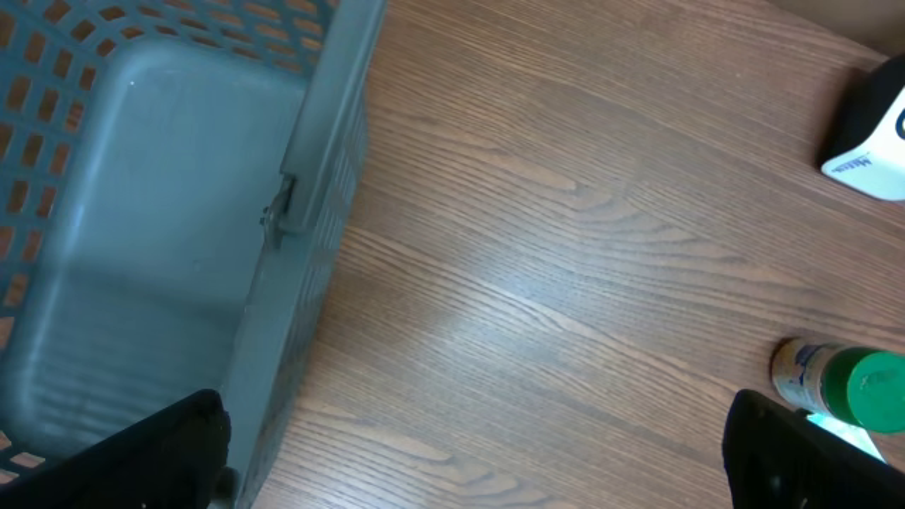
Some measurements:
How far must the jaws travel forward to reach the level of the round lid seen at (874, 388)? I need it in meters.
It's 0.212 m.

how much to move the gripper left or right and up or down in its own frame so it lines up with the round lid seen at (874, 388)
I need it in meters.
Move the gripper 0.337 m to the right and 0.184 m down.

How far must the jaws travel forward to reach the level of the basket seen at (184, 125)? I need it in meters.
It's 0.345 m.

